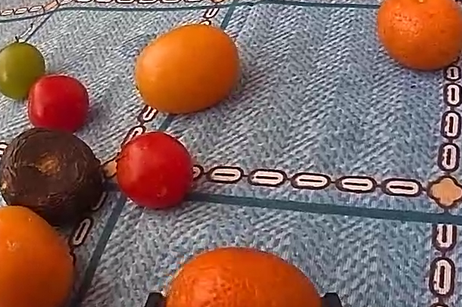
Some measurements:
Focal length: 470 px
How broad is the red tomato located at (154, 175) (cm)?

2.7 cm

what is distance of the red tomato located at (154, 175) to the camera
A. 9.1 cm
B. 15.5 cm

B

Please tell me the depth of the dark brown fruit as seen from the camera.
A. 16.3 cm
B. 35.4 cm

A

